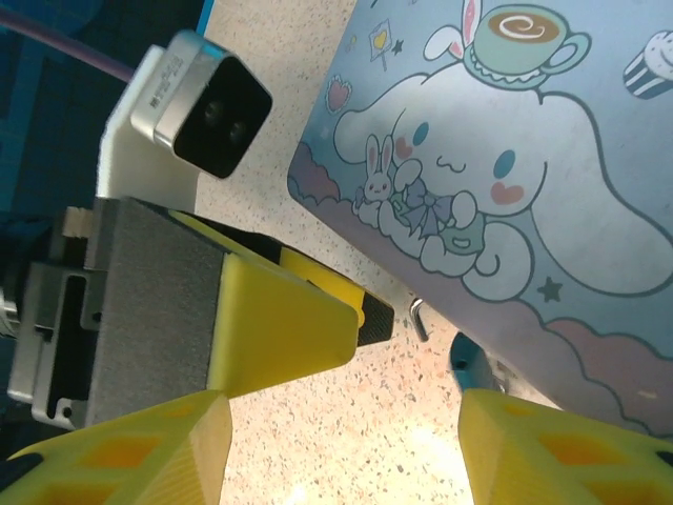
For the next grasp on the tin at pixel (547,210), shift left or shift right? right
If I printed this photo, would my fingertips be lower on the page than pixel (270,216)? yes
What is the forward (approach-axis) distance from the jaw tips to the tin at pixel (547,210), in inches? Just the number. 1.1
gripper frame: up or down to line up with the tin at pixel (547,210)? up
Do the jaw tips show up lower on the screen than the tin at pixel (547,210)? yes
